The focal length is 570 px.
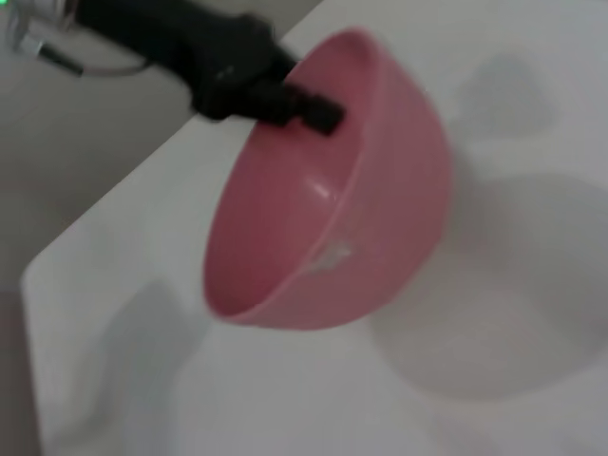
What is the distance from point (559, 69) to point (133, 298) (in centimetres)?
40.9

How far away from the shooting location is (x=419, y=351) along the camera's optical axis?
33.6 cm

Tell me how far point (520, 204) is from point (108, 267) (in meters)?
0.422

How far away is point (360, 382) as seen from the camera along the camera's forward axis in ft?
1.147

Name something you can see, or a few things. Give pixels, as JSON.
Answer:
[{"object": "bowl", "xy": [332, 238]}]

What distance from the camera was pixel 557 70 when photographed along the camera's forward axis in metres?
0.411

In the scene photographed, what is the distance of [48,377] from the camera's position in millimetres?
545

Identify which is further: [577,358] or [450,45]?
[450,45]

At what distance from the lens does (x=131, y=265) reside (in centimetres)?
58.1

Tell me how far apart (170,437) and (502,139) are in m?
0.316

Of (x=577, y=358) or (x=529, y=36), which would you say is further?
(x=529, y=36)

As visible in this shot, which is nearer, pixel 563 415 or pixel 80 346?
pixel 563 415

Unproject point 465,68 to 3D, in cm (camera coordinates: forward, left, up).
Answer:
(46.9, -12.5, 13.0)

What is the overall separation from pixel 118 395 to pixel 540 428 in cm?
33.6

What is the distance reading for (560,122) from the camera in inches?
14.93

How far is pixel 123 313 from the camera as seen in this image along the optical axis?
542 mm

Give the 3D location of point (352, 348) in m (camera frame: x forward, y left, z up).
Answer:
(0.366, -0.027, -0.076)

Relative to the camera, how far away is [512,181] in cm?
37.1
